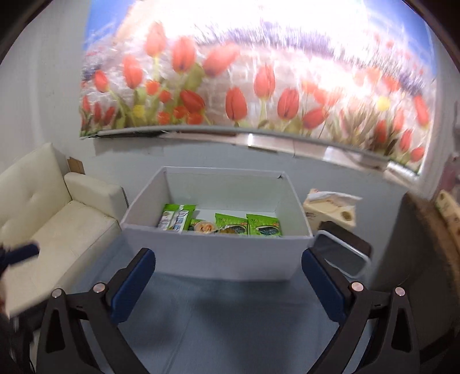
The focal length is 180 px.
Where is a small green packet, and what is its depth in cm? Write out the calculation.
Position in the image: (229, 223)
Endpoints: (215, 222), (248, 225)
Apparent span = sqrt((248 - 215)^2 + (225 - 222)^2) = 33 px
Real span ≈ 7.2 cm
Depth = focal length * real span / apparent span = 180 * 7.2 / 33 = 39.3 cm
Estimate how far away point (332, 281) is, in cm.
7.0
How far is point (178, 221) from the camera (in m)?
0.37
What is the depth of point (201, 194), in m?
0.43
